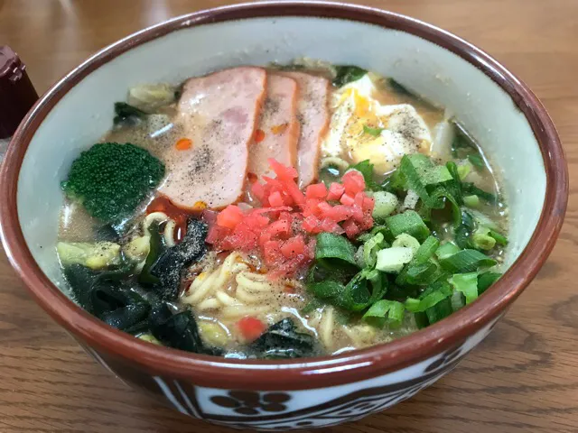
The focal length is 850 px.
Where along the depth axis is the chopped green onion at 466,262, counting from the camera?
A: 0.123 meters
B: 0.270 meters
B
What's the camera's distance to the sliced chashu pork at 215,137?
A: 0.335 meters
B: 0.641 meters
C: 0.175 meters
D: 1.225 meters
A
Estimate the distance from the camera to the broccoli floret.
A: 0.174 meters
B: 0.313 meters
C: 0.097 meters
D: 0.562 meters
B
What is the distance between the camera and the poached egg?
A: 0.338 meters
B: 0.661 meters
A
Tell me if the point at 49,191 is nearer to the camera than 0.12 meters.
A: Yes
B: No
B
Please tell me whether the point at 311,25 or the point at 131,325 is farther from the camera.
A: the point at 131,325
B: the point at 311,25
B
How much distance separates the camera from the point at 553,268?
A: 0.063 meters
B: 0.137 meters
C: 0.300 meters
C
